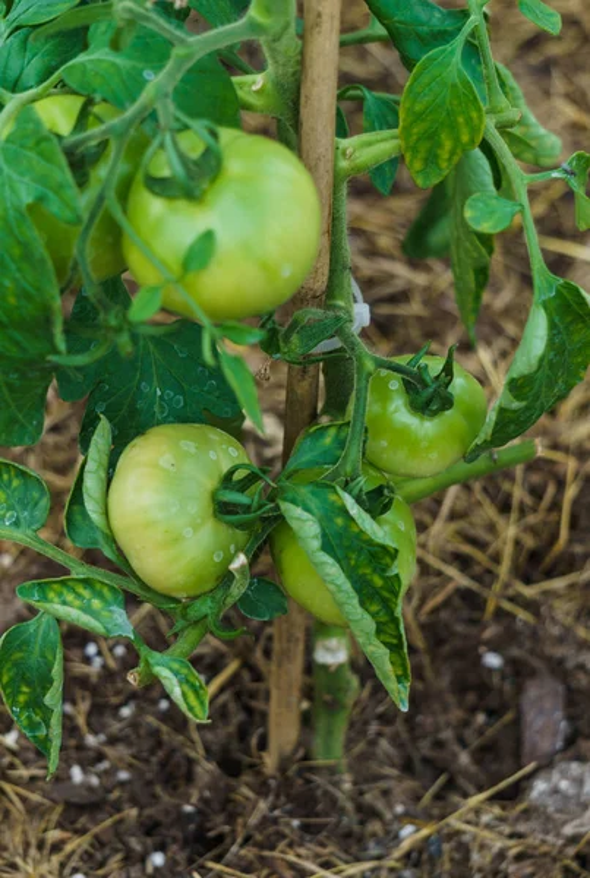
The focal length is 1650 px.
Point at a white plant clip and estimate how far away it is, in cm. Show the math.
Pixel: (356, 322)
Edges: (325, 353), (363, 299)
Size in the image = √((363 − 325)² + (353 − 299)²) = 66 px
Physical size ≈ 3.0 cm
Depth = focal length × physical size ÷ size in the image = 1650 × 3.0 ÷ 66 = 75.0 cm
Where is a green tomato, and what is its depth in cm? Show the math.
Pixel: (239, 223)
Edges: (132, 272), (315, 190)
Size in the image = √((315 − 132)² + (272 − 190)²) = 201 px
Physical size ≈ 7.0 cm
Depth = focal length × physical size ÷ size in the image = 1650 × 7.0 ÷ 201 = 57.5 cm
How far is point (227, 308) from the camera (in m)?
0.583
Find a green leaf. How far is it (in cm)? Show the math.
Pixel: (355, 572)
Edges: (311, 485), (404, 707)
Size in the image = √((404 − 311)² + (707 − 485)²) = 241 px
Physical size ≈ 9.6 cm
Depth = focal length × physical size ÷ size in the image = 1650 × 9.6 ÷ 241 = 65.7 cm
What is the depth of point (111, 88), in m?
0.589
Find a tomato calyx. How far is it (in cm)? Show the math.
Pixel: (188, 166)
Edges: (163, 196), (215, 130)
Size in the image = √((215 − 163)² + (196 − 130)²) = 84 px
Physical size ≈ 2.9 cm
Depth = focal length × physical size ÷ size in the image = 1650 × 2.9 ÷ 84 = 57.0 cm
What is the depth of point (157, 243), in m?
0.575
